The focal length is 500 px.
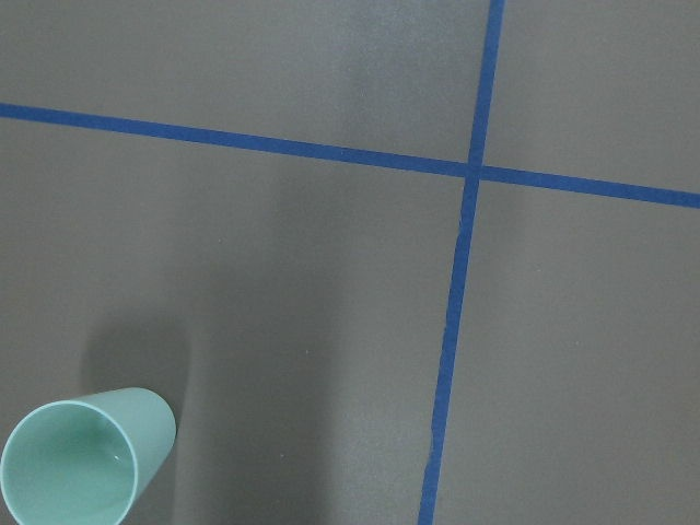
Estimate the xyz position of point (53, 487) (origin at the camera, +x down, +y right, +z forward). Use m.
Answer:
(0.134, -0.175, 0.296)

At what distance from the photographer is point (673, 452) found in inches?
13.36

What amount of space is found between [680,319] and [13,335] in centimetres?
46.4

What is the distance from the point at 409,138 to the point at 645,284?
0.19m

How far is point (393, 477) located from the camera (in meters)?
0.34

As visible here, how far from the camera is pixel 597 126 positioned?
346 mm

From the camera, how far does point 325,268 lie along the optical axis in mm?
351

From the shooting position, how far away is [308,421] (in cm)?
34.8

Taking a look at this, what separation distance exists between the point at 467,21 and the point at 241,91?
166 millimetres

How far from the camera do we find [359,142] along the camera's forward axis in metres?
0.35

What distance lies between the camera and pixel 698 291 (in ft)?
1.12

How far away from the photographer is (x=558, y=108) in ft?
1.14

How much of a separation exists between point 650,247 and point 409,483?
0.755ft

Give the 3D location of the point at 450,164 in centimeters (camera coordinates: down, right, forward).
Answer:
(-6.7, 6.9, 34.9)

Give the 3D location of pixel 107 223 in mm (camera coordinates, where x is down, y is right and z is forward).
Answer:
(-26, -172, 357)

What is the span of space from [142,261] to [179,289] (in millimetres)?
33

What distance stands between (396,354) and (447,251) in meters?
0.08

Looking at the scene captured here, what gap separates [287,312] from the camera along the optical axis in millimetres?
351
